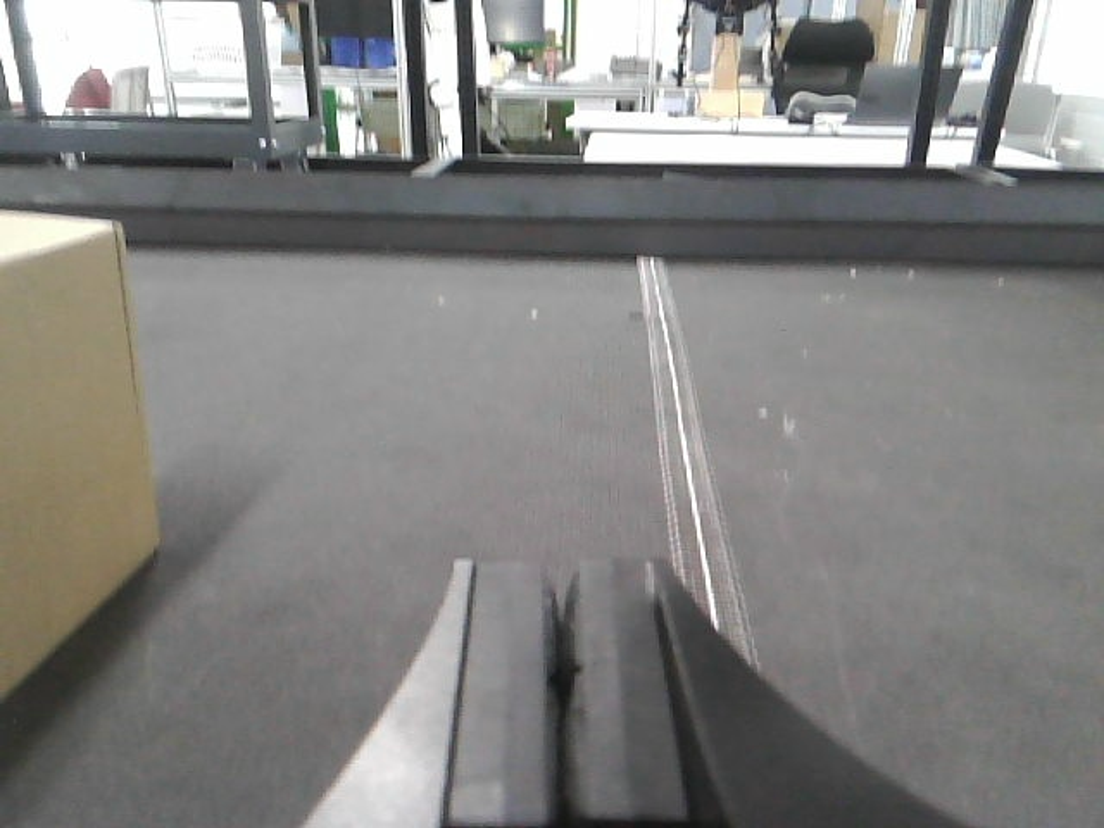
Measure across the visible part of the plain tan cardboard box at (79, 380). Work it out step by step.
Physical size: about 16.8 cm
Endpoints: (79, 219), (79, 625)
Size in the image = 625 - 219 = 406 px
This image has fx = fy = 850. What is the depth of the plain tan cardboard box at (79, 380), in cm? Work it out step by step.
Depth = focal length * physical size / size in the image = 850 * 16.8 / 406 = 35.2 cm
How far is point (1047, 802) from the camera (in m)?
0.277
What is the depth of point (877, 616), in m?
0.365
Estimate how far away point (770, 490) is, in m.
0.468
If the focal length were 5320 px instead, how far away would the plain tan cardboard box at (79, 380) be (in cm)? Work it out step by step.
Depth = focal length * physical size / size in the image = 5320 * 16.8 / 406 = 220.1 cm
